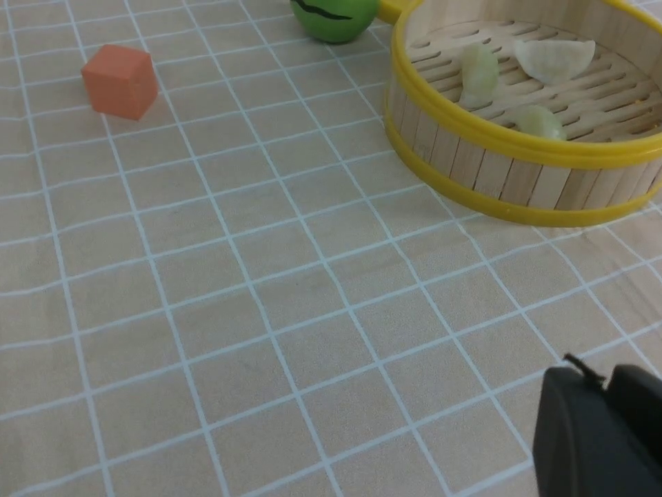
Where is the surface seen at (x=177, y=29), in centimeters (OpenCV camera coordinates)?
(-13.1, -18.7, 54.2)

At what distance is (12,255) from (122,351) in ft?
0.322

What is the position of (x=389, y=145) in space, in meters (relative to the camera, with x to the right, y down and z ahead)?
(0.043, -0.076, 0.459)

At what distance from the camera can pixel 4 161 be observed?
42.4cm

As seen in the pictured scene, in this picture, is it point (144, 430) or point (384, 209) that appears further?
point (384, 209)

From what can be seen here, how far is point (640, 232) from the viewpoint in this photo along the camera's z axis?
41.4 centimetres

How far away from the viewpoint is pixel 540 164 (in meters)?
0.376

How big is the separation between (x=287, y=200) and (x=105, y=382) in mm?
161

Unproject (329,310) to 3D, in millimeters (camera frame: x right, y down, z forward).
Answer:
(-1, 36, 359)

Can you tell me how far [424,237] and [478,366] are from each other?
0.317 feet

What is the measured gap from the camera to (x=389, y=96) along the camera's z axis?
1.477ft

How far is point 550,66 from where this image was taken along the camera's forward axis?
46.5cm

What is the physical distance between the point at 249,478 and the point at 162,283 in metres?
0.128

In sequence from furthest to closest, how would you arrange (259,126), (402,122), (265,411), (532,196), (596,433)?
(259,126) > (402,122) > (532,196) > (265,411) > (596,433)

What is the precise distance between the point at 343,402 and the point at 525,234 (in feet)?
0.567

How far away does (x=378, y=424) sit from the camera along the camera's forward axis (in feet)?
1.034

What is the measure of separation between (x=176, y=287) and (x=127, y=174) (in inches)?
4.08

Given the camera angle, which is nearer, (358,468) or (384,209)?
(358,468)

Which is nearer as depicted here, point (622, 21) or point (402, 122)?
point (402, 122)

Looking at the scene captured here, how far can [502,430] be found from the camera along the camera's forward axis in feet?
1.039

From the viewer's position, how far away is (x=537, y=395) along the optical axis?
0.330 meters

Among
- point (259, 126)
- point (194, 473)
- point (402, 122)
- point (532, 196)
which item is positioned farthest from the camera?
point (259, 126)

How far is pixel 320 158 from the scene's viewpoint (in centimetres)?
44.4
